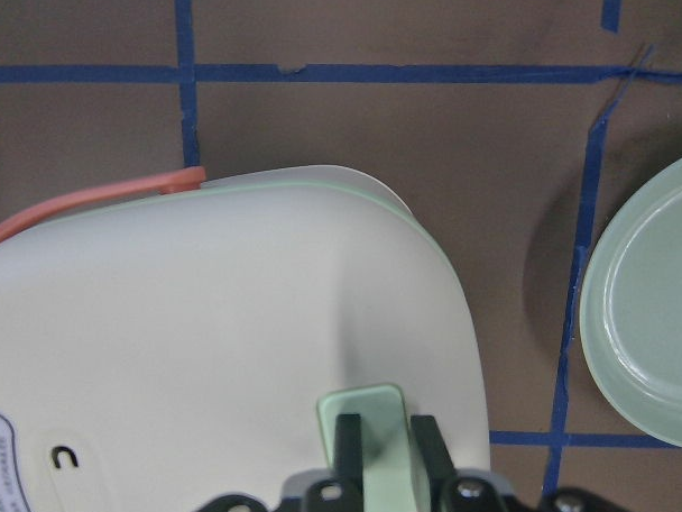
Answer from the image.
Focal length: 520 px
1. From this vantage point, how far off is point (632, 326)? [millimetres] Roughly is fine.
321 millimeters
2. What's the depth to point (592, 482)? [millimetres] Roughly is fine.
362 millimeters
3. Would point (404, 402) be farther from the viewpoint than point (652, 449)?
nope
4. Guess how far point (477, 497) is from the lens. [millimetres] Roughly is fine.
110 millimeters
